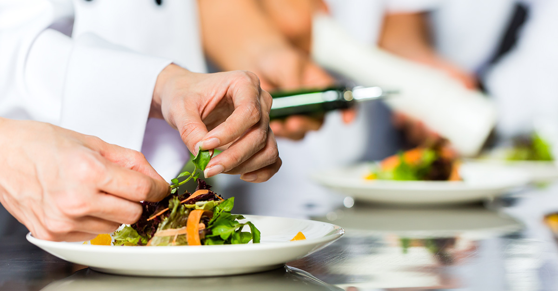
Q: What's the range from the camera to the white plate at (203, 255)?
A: About 63 cm
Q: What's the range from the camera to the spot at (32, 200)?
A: About 67 cm
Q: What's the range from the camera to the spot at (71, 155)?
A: About 65 cm
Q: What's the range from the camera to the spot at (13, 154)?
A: About 67 cm
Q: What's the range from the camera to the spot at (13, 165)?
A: About 67 cm
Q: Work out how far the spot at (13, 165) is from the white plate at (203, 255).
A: About 19 cm
